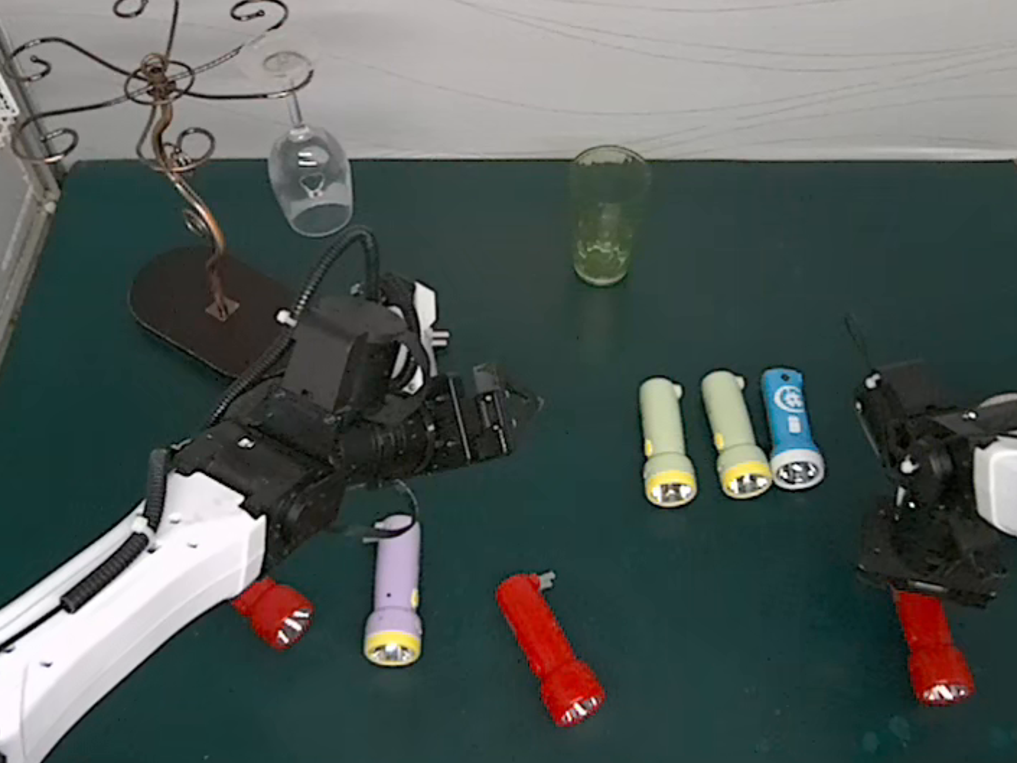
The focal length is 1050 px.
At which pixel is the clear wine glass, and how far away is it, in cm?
(312, 168), 91.5 cm
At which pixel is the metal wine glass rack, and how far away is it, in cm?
(157, 84), 85.9 cm
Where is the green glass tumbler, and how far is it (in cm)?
(610, 193), 108.0 cm
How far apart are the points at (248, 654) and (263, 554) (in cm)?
33.7
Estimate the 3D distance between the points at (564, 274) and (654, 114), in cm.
22.7
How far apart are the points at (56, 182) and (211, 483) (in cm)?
79.6
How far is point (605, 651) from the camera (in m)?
0.866
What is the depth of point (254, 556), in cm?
57.2
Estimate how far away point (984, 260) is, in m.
1.163
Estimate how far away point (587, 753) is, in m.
0.833
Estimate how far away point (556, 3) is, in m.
1.120
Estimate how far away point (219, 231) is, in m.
0.978
